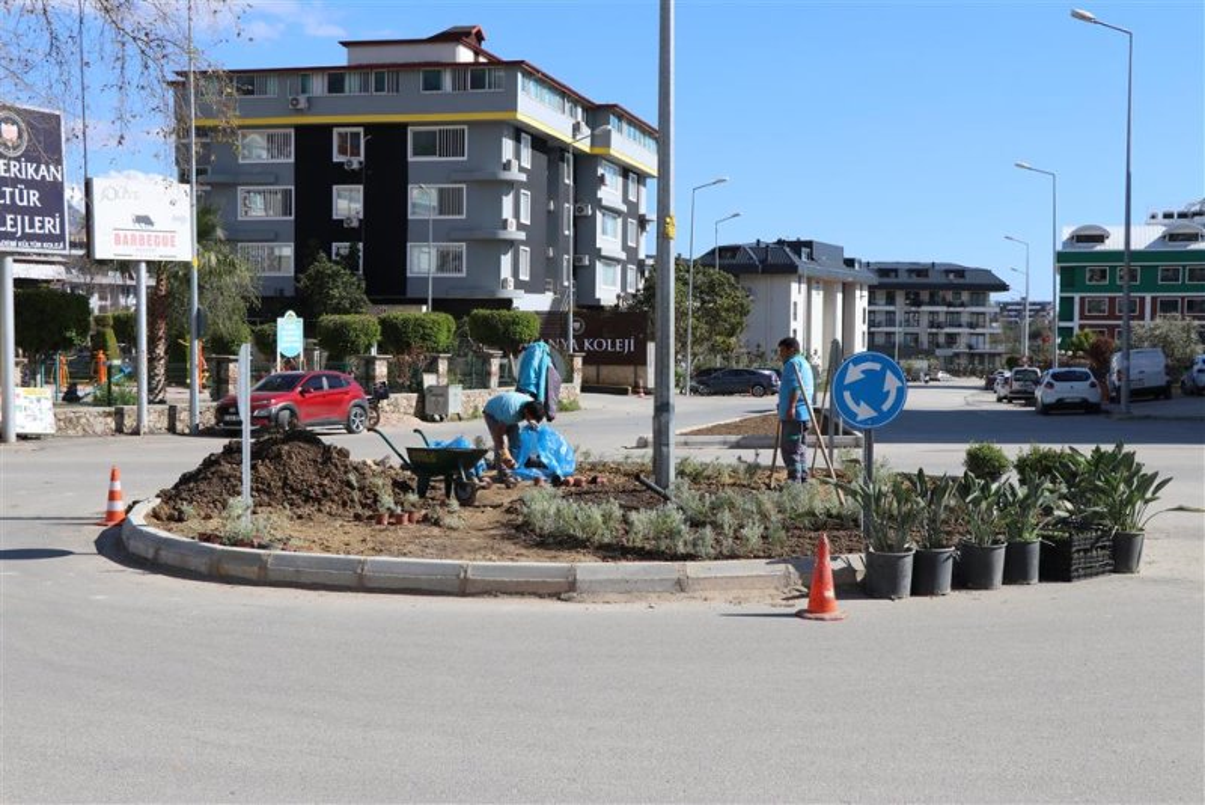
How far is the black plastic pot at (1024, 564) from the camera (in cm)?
961.7
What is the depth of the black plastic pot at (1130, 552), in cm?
1013.3
